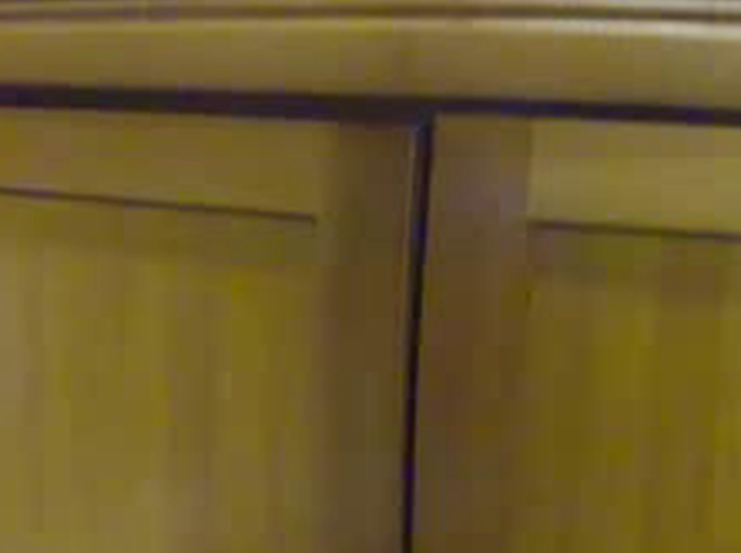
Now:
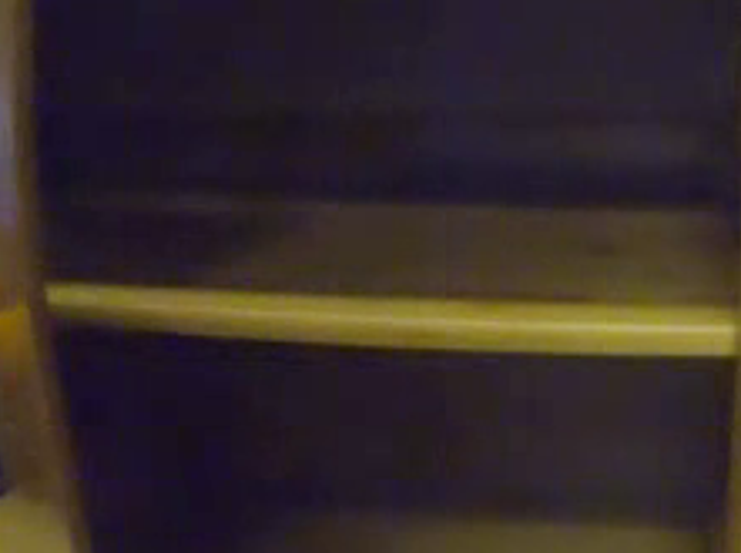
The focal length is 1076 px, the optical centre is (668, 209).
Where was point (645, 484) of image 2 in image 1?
out of view
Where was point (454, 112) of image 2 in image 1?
hidden
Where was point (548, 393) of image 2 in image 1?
out of view
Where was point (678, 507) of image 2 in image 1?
out of view
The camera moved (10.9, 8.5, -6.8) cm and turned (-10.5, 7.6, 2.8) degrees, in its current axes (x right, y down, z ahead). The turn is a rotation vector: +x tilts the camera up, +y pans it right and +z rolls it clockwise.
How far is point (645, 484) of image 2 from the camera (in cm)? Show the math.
Match in image 1: out of view, so can't triangulate
Depth by eye ~ 80.2 cm
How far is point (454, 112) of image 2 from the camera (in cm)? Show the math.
Match in image 1: hidden, so can't triangulate
Depth by eye ~ 69.9 cm
